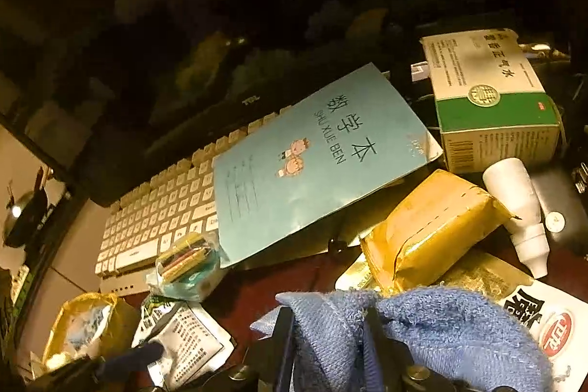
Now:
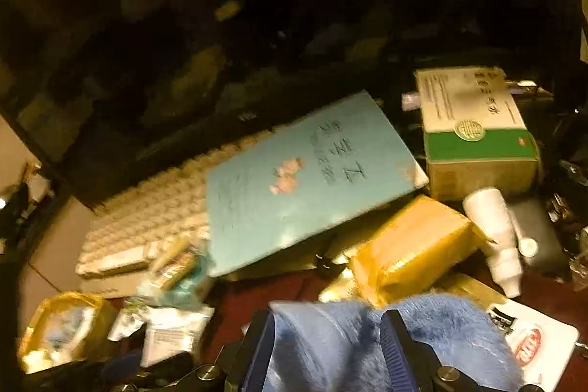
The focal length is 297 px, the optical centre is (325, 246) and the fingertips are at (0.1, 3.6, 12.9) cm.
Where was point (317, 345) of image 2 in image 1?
[323, 340]
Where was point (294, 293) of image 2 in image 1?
[308, 280]
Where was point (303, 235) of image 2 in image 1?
[312, 218]
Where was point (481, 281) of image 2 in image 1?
[506, 260]
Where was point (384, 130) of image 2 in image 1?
[394, 103]
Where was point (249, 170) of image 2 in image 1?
[255, 155]
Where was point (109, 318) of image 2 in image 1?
[126, 316]
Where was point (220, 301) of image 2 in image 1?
[234, 292]
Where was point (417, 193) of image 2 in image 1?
[432, 167]
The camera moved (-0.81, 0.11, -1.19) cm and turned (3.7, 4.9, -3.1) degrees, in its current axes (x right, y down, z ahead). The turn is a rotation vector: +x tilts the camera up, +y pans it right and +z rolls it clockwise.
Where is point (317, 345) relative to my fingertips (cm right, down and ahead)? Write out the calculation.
In image 1: (323, 340)
Lens distortion: small
With the camera's turn undone = (323, 340) rotated by (-3.7, -4.9, 3.1) degrees = (291, 361)
Parallax in x = 291 - 317 = -26 px
Pixels from centre = 291 - 325 = -34 px
Depth = (focal length * move right - pixels from centre * move ahead) / parallax = (297 * (-0.81) - (-34) * (-1.19)) / (-26) = (-240.57 - 40.46) / (-26) = -281.03 / (-26) = 10.8 cm
Right of the camera ~ -0.3 cm
Down from the camera ~ 3.8 cm
Offset = (right, down, depth) - fingertips = (-0.3, 3.8, 10.8) - (0.1, 3.6, 12.9) = (-0.4, 0.2, -2.1) cm
Between the fingers? yes
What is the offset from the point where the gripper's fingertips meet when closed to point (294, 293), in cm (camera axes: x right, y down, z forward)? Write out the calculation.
In image 1: (308, 280)
Lens distortion: small
With the camera's turn undone = (308, 280) rotated by (-3.7, -4.9, 3.1) degrees = (280, 298)
Parallax in x = 280 - 294 = -14 px
Pixels from centre = 280 - 325 = -45 px
Depth = (focal length * move right - pixels from centre * move ahead) / parallax = (297 * (-0.81) - (-45) * (-1.19)) / (-14) = (-240.57 - 53.55) / (-14) = -294.12 / (-14) = 21.0 cm
Right of the camera = (x - centre x) * depth / focal length = (294 - 325) * 21.0 / 297 = -2.2 cm
Down from the camera = (y - centre y) * depth / focal length = (293 - 246) * 21.0 / 297 = 3.3 cm
Offset = (right, down, depth) - fingertips = (-2.2, 3.3, 21.0) - (0.1, 3.6, 12.9) = (-2.3, -0.3, 8.1) cm
Between the fingers? no
